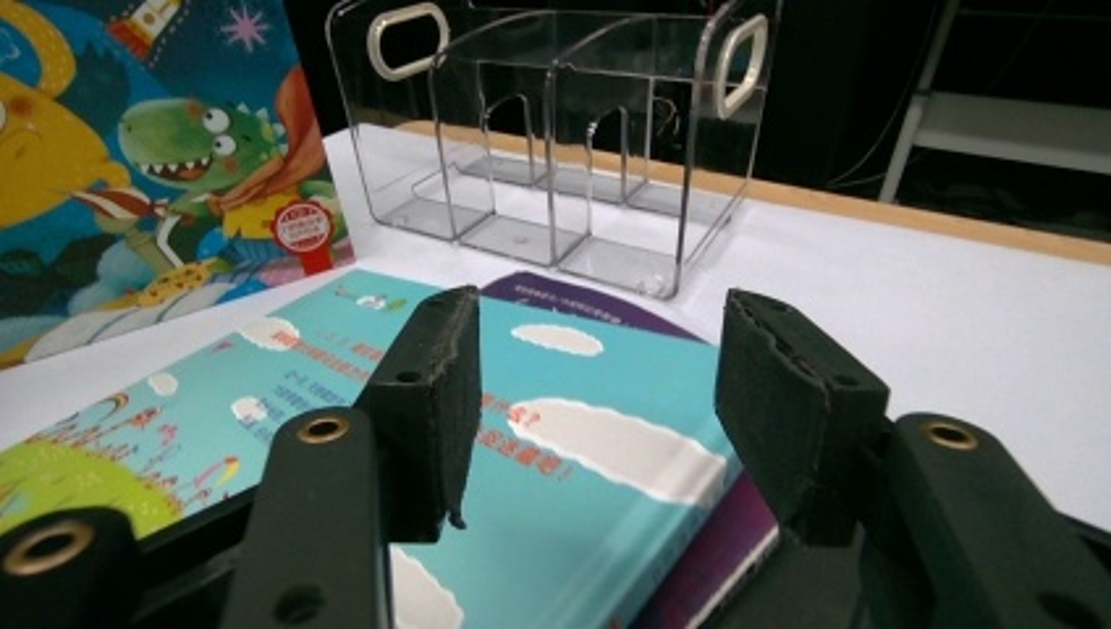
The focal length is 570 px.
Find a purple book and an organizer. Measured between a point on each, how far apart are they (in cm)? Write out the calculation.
Purple book: pixel (734, 541), depth ≈ 15.3 cm
Organizer: pixel (554, 124), depth ≈ 31.1 cm
Gap across the image ≈ 17.2 cm
Depth gap = 31.1 − 15.3 = 15.8 cm
Total distance = √(gap across the image² + depth gap²) = √(17.2² + 15.8²) = 23.4 cm
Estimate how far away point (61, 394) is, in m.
0.285
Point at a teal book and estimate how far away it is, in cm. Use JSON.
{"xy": [606, 465], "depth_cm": 14.8}
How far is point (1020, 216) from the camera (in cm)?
173.5
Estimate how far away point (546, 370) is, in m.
0.192
